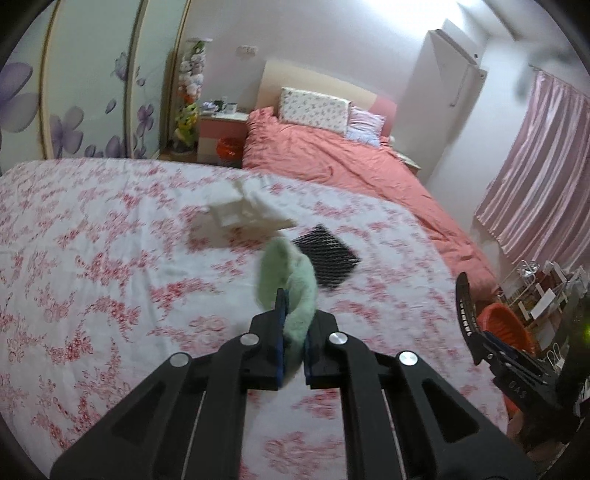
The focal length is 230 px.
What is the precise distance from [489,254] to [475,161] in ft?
3.880

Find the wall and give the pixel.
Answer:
[398,33]

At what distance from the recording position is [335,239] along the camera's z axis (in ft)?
1.003

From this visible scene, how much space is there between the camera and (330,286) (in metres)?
0.262

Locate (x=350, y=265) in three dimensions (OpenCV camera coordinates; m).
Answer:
(0.073, 0.031, 0.288)

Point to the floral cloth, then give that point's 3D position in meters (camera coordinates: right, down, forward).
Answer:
(110,258), at (-0.209, 0.019, 0.195)

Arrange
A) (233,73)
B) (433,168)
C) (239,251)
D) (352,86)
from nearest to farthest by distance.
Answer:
(239,251), (233,73), (352,86), (433,168)

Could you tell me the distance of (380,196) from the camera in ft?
3.925

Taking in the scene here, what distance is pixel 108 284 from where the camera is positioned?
0.174 metres

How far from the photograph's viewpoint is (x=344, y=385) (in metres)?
0.062

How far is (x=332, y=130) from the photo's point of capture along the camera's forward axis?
1.890m

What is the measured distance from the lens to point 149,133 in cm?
146.7

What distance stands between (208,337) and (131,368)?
0.260ft

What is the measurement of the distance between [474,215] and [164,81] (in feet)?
11.758

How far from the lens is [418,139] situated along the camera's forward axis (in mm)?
2379

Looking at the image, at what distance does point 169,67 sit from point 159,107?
396 mm

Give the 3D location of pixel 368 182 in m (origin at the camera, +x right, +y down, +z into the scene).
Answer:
(0.447, -0.354, 1.284)

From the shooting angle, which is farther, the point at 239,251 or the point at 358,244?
the point at 358,244

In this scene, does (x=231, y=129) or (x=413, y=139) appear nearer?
(x=231, y=129)
